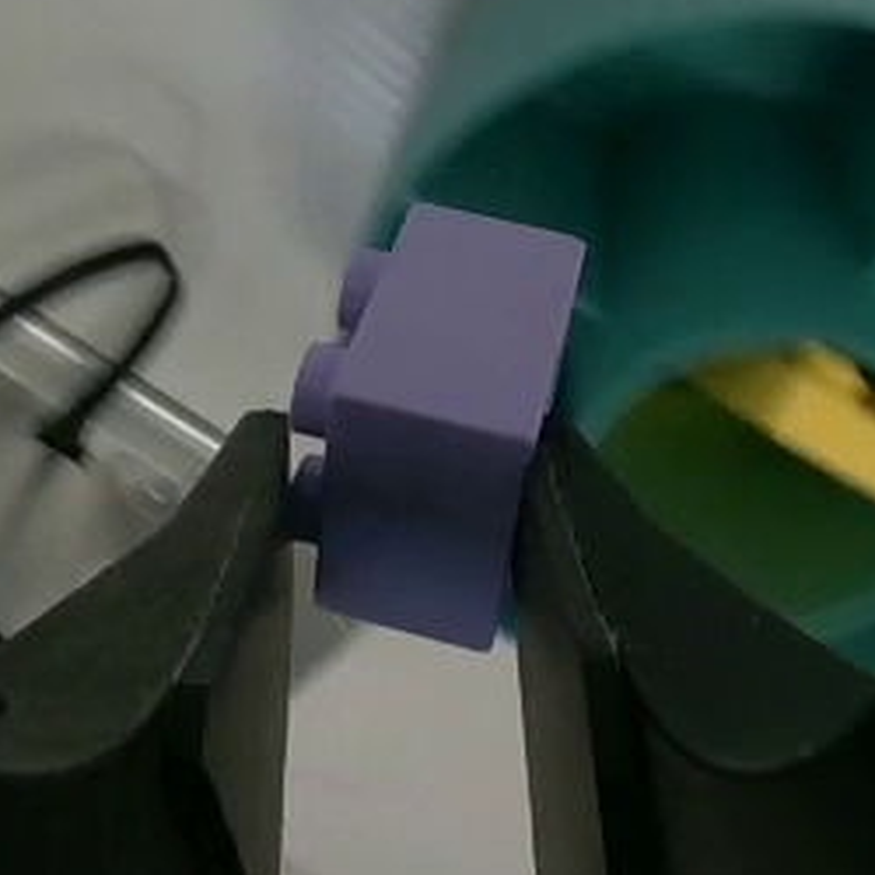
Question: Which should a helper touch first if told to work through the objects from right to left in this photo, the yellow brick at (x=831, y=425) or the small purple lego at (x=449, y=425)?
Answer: The yellow brick

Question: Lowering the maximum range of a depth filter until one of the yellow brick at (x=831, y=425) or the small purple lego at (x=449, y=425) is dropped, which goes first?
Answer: The yellow brick

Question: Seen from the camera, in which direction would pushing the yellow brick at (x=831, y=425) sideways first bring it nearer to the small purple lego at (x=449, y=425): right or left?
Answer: Left

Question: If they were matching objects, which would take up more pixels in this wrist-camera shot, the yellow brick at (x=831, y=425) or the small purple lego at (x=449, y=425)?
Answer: The small purple lego

